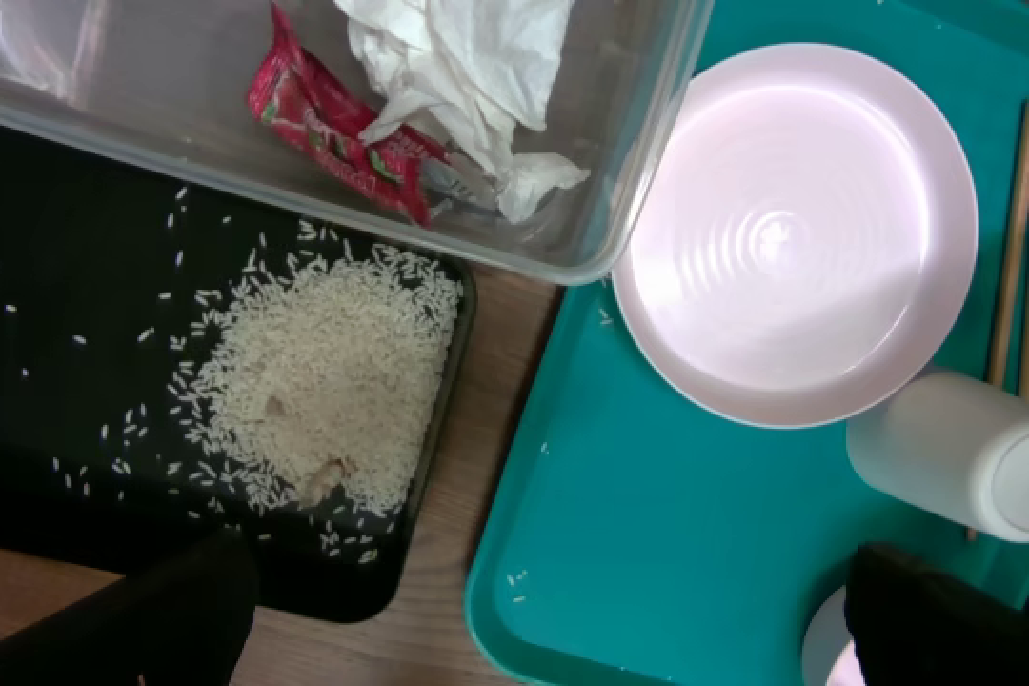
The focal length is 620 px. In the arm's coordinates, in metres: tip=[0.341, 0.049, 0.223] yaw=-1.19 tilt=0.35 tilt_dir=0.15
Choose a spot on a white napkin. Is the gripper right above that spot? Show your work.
White napkin: at (462, 56)
Going straight down, the gripper lands at: (515, 359)
Error right in the picture ≈ -0.024 m
Error up in the picture ≈ 0.131 m
Picture right, in the arm's axes = (cos(yaw), sin(yaw)) = (cos(-1.19), sin(-1.19)) = (0.372, -0.928)
Picture up, in the arm's axes = (-sin(yaw), cos(yaw)) = (0.928, 0.372)
Move = error right × picture right + error up × picture up = -0.024 × (0.372, -0.928) + 0.131 × (0.928, 0.372) = (0.113, 0.071) m
Goal = tip + move = (0.341, 0.049) + (0.113, 0.071) = (0.454, 0.120) m
Length of the move = √(0.113² + 0.071²) = 0.133 m
Lined up (within 0.02 m)? 0.133 ≥ 0.02, so no
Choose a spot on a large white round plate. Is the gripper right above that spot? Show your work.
Large white round plate: at (791, 275)
Going straight down, the gripper lands at: (515, 359)
Error right in the picture ≈ 0.143 m
Error up in the picture ≈ 0.045 m
Picture right, in the arm's axes = (cos(yaw), sin(yaw)) = (cos(-1.19), sin(-1.19)) = (0.372, -0.928)
Picture up, in the arm's axes = (-sin(yaw), cos(yaw)) = (0.928, 0.372)
Move = error right × picture right + error up × picture up = 0.143 × (0.372, -0.928) + 0.045 × (0.928, 0.372) = (0.095, -0.116) m
Goal = tip + move = (0.341, 0.049) + (0.095, -0.116) = (0.436, -0.067) m
Length of the move = √(0.095² + (-0.116)²) = 0.150 m
Lined up (within 0.02 m)? 0.150 ≥ 0.02, so no
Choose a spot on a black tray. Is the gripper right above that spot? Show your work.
Black tray: at (60, 212)
Going straight down, the gripper lands at: (515, 359)
Error right in the picture ≈ -0.219 m
Error up in the picture ≈ 0.070 m
Picture right, in the arm's axes = (cos(yaw), sin(yaw)) = (cos(-1.19), sin(-1.19)) = (0.372, -0.928)
Picture up, in the arm's axes = (-sin(yaw), cos(yaw)) = (0.928, 0.372)
Move = error right × picture right + error up × picture up = -0.219 × (0.372, -0.928) + 0.070 × (0.928, 0.372) = (-0.017, 0.229) m
Goal = tip + move = (0.341, 0.049) + (-0.017, 0.229) = (0.324, 0.278) m
Length of the move = √((-0.017)² + 0.229²) = 0.230 m
Lined up (within 0.02 m)? 0.230 ≥ 0.02, so no
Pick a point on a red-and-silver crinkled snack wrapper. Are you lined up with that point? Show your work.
Red-and-silver crinkled snack wrapper: at (300, 101)
Going straight down, the gripper lands at: (515, 359)
Error right in the picture ≈ -0.090 m
Error up in the picture ≈ 0.112 m
Picture right, in the arm's axes = (cos(yaw), sin(yaw)) = (cos(-1.19), sin(-1.19)) = (0.372, -0.928)
Picture up, in the arm's axes = (-sin(yaw), cos(yaw)) = (0.928, 0.372)
Move = error right × picture right + error up × picture up = -0.090 × (0.372, -0.928) + 0.112 × (0.928, 0.372) = (0.070, 0.125) m
Goal = tip + move = (0.341, 0.049) + (0.070, 0.125) = (0.411, 0.174) m
Length of the move = √(0.070² + 0.125²) = 0.143 m
Lined up (within 0.02 m)? 0.143 ≥ 0.02, so no
